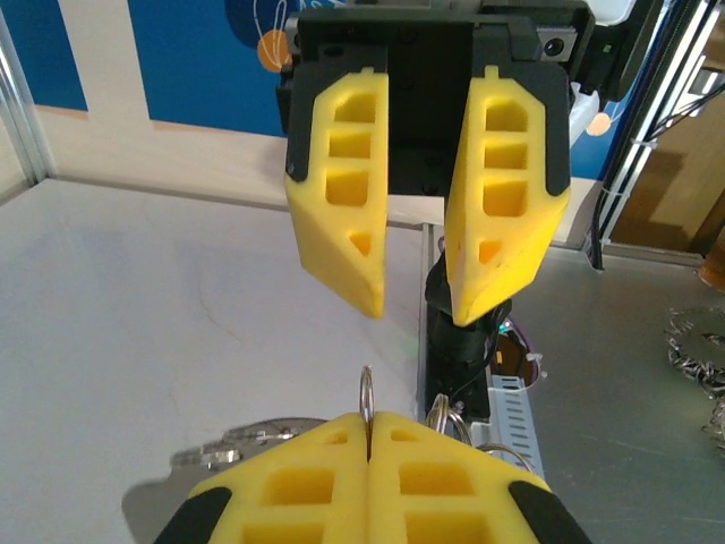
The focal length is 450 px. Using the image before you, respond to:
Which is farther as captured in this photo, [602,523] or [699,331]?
[699,331]

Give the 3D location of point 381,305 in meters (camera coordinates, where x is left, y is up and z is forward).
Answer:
(-0.004, -0.008, 0.106)

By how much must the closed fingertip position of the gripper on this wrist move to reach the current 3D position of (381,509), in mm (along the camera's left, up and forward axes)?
(-1, 3, -35)

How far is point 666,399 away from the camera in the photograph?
525 millimetres

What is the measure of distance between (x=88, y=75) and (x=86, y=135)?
111 millimetres

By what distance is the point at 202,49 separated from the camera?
2.251 feet

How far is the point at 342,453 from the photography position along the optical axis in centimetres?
7.4

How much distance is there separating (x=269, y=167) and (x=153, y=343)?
38.2 cm

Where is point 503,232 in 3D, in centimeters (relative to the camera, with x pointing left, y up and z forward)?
(-3.3, 0.9, 10.5)

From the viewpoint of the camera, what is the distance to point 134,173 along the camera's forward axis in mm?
828

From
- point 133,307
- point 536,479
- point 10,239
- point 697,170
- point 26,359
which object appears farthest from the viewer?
point 697,170

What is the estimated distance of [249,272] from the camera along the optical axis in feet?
2.143

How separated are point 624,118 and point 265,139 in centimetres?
56.4

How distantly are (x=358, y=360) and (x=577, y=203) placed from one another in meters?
0.479

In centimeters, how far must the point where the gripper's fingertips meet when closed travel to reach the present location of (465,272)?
4.2

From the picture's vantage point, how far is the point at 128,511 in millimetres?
376

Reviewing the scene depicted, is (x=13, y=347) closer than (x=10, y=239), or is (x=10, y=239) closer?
(x=13, y=347)

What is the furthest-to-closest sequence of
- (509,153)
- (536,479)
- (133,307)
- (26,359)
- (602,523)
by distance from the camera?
(133,307)
(26,359)
(602,523)
(509,153)
(536,479)

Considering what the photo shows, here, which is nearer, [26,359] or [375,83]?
[375,83]

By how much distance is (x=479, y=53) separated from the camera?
12.2cm

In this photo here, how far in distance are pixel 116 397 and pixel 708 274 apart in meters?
0.882

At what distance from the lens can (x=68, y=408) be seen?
44.9 centimetres

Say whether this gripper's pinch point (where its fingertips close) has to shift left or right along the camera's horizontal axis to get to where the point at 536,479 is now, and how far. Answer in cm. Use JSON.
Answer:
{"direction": "right", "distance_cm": 2.4}

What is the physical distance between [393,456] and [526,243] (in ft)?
0.193

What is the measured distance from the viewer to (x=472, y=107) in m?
0.115

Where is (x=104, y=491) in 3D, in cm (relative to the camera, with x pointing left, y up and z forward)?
(22.8, -19.3, 38.8)

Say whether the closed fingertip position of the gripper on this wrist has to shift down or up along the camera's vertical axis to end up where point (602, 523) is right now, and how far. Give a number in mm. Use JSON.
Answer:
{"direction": "down", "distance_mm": 195}
